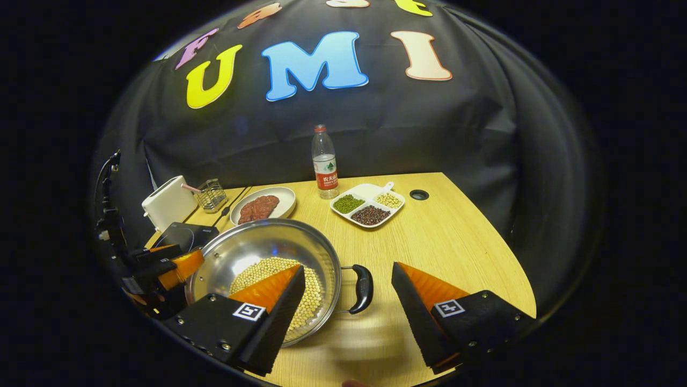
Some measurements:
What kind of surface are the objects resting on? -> A light wooden table
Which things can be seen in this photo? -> There is a metal pan of yellow beans, a plastic bottle, a divided white dish of beans, a plate of meat, a white appliance, a small wire basket, a gripper and colourful letters on a black cloth.
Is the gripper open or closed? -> The gripper is open.
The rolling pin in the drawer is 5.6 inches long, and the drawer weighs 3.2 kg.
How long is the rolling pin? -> 5.6 inches
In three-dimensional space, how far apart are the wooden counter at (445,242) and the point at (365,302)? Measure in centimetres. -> My estimate is 22.4 centimetres.
